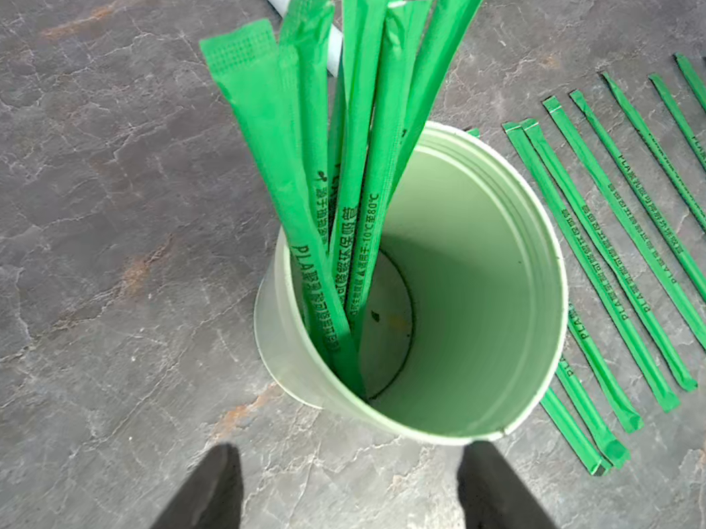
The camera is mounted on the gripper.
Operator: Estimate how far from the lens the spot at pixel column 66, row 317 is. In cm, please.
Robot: 26.2 cm
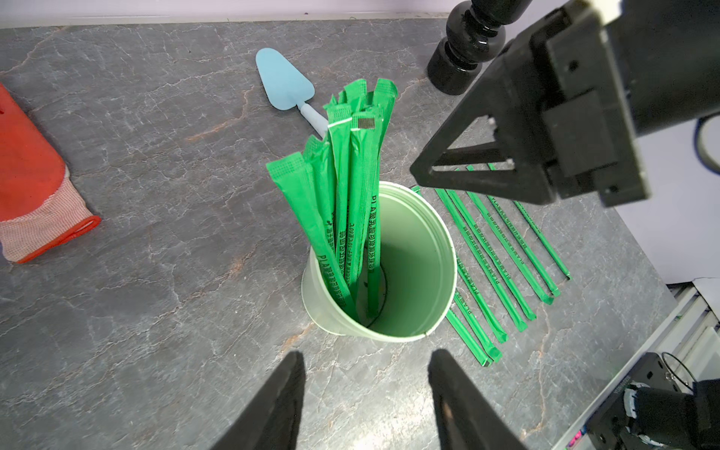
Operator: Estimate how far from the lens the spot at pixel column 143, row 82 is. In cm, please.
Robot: 33.1 cm
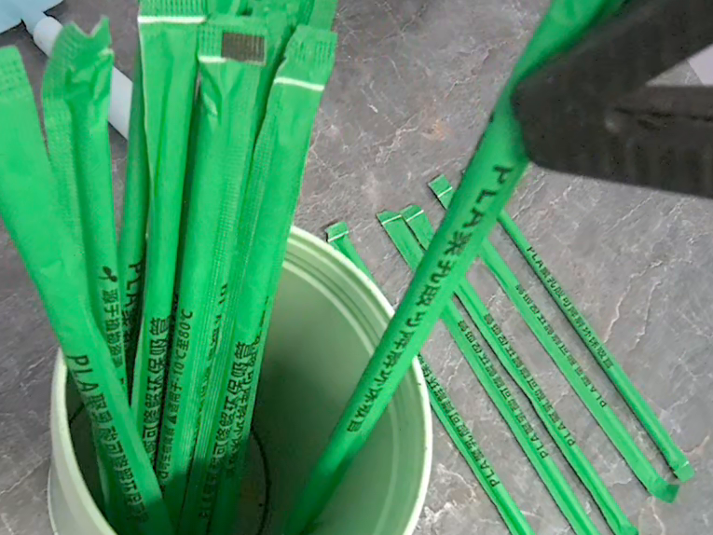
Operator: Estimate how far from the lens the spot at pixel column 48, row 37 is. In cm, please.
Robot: 34.4 cm
